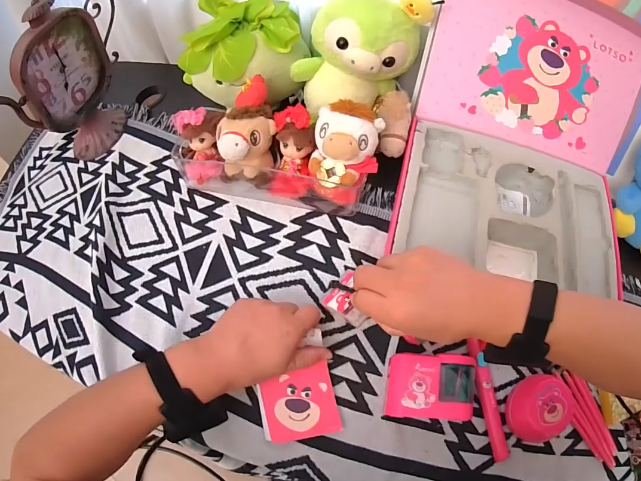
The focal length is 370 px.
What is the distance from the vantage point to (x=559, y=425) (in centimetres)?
30.2

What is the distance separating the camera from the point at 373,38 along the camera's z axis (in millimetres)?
394

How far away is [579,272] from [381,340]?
10.43 inches

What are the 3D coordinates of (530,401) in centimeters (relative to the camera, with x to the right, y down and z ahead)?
(22.2, 17.6, 32.2)

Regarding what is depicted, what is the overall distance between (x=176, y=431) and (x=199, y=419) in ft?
0.09

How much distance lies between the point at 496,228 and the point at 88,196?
0.62 m

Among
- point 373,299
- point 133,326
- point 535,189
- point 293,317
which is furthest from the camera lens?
point 535,189

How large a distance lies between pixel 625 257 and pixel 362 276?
45.7cm

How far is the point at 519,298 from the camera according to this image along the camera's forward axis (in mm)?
265

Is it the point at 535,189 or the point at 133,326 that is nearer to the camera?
the point at 133,326

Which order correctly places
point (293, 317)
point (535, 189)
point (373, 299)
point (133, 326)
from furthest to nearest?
point (535, 189) → point (133, 326) → point (293, 317) → point (373, 299)

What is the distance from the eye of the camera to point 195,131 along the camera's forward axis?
0.46m

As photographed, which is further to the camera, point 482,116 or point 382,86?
point 382,86

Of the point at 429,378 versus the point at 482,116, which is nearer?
the point at 429,378

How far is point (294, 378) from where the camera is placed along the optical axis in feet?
1.26

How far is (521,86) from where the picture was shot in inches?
16.13

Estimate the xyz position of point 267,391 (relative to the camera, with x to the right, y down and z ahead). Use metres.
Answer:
(-0.061, 0.163, 0.375)

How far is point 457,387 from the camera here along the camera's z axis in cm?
35.1

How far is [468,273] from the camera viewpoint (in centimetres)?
28.6

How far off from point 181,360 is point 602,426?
0.51m

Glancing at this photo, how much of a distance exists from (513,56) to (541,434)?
1.539ft

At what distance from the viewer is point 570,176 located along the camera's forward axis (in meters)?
0.44

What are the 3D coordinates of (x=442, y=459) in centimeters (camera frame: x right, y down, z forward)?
(13.1, 24.9, 34.6)
